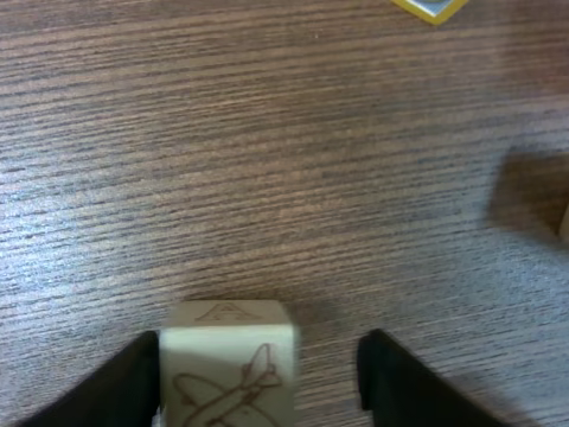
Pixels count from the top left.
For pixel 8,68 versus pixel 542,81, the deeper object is pixel 542,81.
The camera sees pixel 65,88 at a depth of 0.11 m.
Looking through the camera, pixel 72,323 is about 0.11 m away.
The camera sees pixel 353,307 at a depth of 0.12 m.
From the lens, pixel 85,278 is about 0.11 m away.
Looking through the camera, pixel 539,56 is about 0.13 m away.
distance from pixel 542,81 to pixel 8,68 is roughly 0.16 m
